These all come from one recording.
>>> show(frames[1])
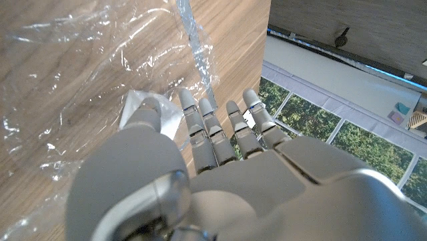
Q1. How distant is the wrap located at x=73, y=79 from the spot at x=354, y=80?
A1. Somewhere around 1821 millimeters.

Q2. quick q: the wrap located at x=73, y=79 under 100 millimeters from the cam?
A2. No

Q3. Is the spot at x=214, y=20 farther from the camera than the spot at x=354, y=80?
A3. No

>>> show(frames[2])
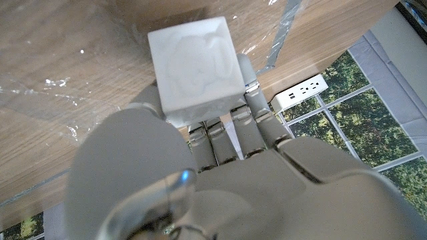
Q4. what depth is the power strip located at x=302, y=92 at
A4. Estimated at 426 millimeters.

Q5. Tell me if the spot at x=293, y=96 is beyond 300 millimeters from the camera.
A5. Yes

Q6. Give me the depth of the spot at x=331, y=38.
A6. 253 millimeters, roughly.

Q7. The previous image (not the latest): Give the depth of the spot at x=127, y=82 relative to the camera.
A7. I'd say 205 millimeters.

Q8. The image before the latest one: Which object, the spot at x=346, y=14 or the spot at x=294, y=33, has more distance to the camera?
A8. the spot at x=294, y=33

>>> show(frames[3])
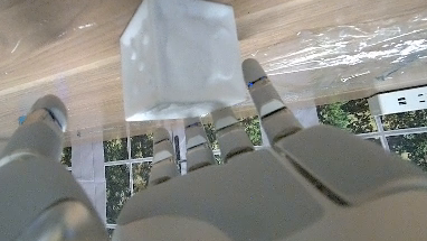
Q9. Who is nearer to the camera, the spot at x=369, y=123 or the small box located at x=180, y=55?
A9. The small box located at x=180, y=55 is the nearer one.

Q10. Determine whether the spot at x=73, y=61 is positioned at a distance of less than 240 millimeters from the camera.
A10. Yes

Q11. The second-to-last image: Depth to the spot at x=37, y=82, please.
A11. 110 millimeters.

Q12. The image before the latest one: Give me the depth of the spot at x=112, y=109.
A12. 178 millimeters from the camera.

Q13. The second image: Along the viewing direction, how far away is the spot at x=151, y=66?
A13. Approximately 144 millimeters.

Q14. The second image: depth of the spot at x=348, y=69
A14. 461 millimeters.

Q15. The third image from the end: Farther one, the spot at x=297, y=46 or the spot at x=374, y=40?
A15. I'd go with the spot at x=297, y=46.

